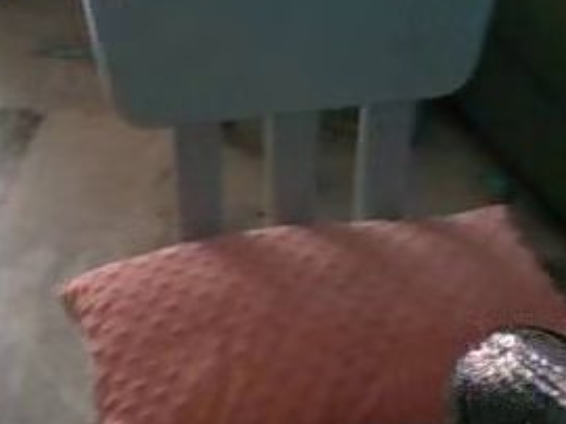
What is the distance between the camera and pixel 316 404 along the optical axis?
64.5 cm

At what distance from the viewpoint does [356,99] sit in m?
0.795

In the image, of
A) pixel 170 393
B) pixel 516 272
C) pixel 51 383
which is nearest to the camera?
pixel 170 393

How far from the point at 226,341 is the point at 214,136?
0.200 metres

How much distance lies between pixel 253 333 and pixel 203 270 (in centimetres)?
9.0

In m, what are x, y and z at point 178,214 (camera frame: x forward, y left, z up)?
(0.791, 0.097, -0.002)

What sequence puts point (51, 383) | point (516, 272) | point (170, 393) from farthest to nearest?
point (51, 383) → point (516, 272) → point (170, 393)

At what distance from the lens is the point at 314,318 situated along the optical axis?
2.252ft

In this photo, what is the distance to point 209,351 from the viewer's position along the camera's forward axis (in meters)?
0.662

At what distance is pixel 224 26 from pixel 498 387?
2.148 feet

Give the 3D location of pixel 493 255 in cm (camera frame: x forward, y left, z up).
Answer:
(78.2, -18.0, -4.1)

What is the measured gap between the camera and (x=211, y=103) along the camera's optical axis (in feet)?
2.453

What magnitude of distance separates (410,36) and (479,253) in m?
0.198

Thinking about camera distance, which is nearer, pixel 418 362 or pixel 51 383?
pixel 418 362

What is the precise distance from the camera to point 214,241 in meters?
0.785

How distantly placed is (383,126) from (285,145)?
93 millimetres

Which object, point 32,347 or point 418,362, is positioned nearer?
point 418,362

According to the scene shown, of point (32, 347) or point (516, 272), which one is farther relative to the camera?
point (32, 347)

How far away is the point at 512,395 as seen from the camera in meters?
0.093

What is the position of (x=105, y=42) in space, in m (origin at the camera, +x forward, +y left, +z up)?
(0.697, 0.144, 0.137)

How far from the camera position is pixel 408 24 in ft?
2.561

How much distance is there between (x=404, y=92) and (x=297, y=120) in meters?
0.098

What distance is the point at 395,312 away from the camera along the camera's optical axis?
697 mm
